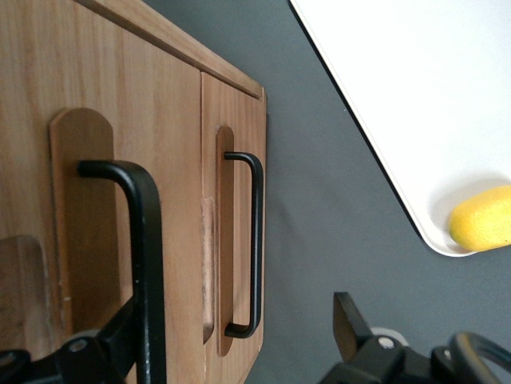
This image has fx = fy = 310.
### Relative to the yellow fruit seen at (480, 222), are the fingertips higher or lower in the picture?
Lower

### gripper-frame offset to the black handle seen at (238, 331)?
Left by 0.010 m, then down by 0.091 m, then forward by 0.117 m

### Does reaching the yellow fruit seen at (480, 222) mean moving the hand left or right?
Right

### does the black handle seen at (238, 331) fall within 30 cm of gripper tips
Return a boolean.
True

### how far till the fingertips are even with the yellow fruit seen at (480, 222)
0.133 m

